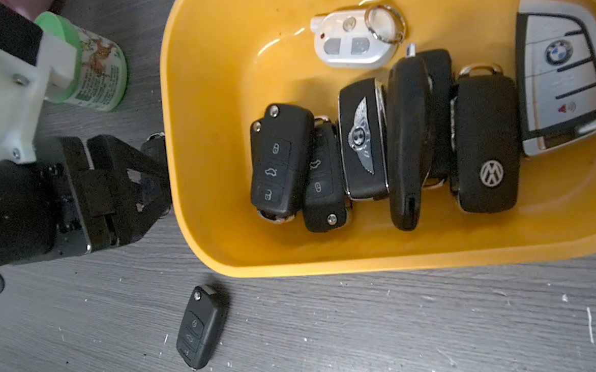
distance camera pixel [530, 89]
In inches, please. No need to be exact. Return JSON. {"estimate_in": 6}
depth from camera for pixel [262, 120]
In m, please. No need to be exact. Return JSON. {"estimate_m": 0.23}
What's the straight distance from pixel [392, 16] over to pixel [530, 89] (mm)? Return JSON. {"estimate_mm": 87}
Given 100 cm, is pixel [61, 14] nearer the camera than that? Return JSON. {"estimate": true}
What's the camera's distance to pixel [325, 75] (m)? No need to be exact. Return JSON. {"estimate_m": 0.24}
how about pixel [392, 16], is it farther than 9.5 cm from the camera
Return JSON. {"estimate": true}
